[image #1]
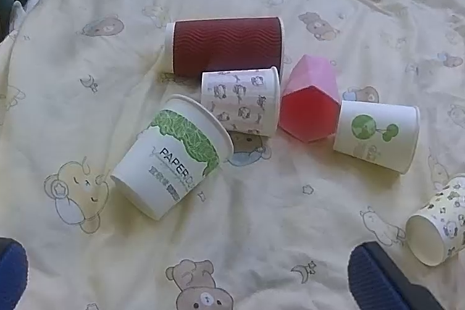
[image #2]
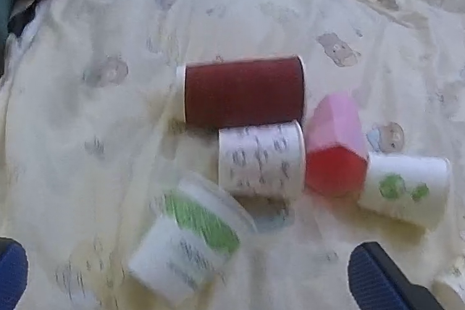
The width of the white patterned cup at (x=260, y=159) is 2.9 inches.
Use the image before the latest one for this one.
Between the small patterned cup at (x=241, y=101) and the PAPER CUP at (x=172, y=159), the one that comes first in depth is the PAPER CUP.
